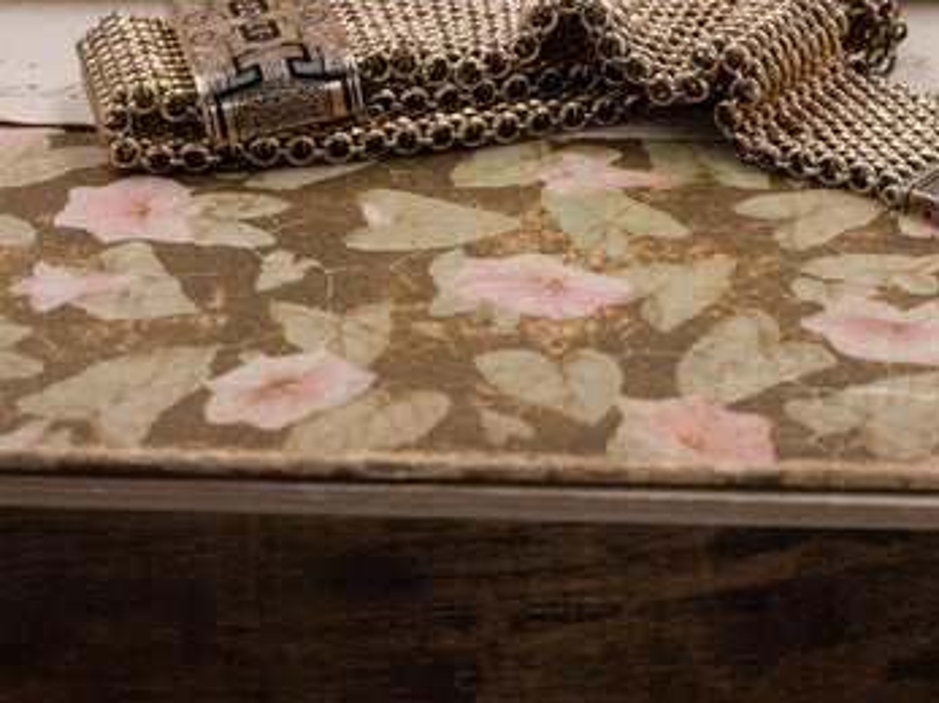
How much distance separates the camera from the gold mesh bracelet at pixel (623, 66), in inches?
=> 10.1 inches
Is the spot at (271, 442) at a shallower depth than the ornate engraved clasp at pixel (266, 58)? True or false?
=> True
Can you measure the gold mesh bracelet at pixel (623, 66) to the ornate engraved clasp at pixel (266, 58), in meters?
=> 0.038 meters
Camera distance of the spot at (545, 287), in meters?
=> 0.228 meters
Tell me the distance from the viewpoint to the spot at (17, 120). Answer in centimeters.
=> 26.1 centimeters
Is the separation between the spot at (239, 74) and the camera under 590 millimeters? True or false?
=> True
